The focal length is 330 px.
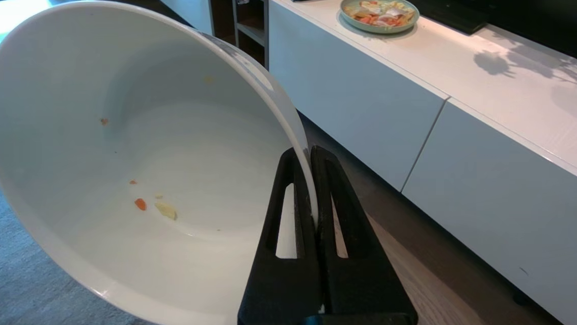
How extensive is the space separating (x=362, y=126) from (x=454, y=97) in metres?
0.250

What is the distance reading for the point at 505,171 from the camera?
593 mm

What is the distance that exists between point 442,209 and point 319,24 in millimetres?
529

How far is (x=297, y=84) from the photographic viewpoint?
3.272 ft

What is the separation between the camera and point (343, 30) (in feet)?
2.594

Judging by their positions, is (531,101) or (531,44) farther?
(531,44)

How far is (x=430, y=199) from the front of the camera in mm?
770

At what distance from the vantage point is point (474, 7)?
2.825 ft

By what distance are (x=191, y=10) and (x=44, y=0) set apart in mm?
1013

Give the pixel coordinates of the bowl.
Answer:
[122, 156]

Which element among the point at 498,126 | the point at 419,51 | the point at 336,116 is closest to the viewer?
the point at 498,126

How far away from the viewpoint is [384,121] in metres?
0.775

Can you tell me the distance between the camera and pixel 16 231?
839mm

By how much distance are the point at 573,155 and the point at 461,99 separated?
196 mm

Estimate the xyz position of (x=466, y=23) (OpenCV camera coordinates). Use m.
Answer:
(0.435, -0.340, 0.812)

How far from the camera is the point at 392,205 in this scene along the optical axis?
0.947 m

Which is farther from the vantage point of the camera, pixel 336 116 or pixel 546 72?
pixel 336 116

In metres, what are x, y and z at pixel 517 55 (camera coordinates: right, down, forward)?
(0.514, -0.241, 0.745)
